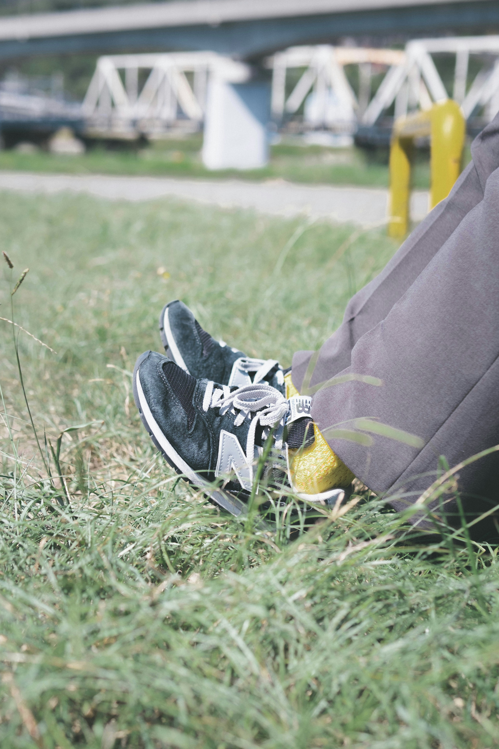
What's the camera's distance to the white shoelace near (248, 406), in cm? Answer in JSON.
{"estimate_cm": 99.8}

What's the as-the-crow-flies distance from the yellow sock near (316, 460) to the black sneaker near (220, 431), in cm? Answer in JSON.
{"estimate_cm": 11.5}

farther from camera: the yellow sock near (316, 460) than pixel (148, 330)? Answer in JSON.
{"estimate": false}

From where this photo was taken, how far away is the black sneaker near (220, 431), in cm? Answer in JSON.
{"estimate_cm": 99.2}

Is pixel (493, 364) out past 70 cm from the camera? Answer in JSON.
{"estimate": true}

